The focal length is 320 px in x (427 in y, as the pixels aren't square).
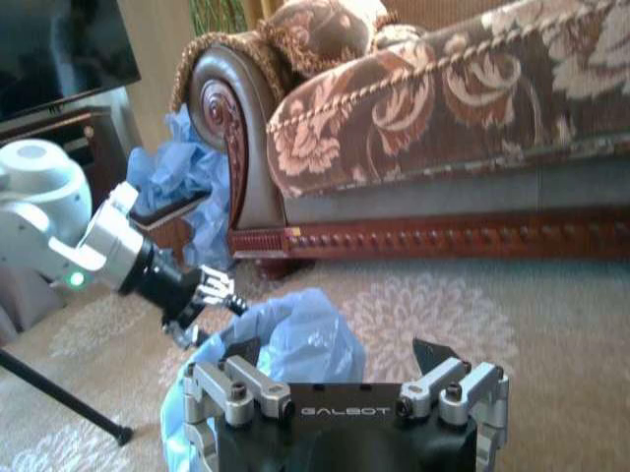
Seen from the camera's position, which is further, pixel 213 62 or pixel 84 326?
pixel 84 326

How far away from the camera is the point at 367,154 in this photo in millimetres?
739

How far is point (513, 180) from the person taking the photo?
693 millimetres

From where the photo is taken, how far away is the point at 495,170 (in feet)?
2.123

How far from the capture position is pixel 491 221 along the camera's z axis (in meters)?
0.736

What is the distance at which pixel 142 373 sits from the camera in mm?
929

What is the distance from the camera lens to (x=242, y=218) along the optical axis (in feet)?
3.614

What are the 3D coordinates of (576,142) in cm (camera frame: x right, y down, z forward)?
(44.6, -12.9, 55.1)

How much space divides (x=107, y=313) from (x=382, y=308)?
1134 mm

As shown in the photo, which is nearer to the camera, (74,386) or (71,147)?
(74,386)

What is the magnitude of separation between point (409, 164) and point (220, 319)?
27.36 inches

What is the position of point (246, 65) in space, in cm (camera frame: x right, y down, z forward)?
(-20.5, -37.9, 91.7)

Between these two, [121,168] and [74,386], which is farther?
[121,168]

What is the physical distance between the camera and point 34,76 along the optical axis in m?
1.804

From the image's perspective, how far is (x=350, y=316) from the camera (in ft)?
2.885

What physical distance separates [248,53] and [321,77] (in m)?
0.246

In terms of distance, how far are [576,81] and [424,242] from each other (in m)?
0.386
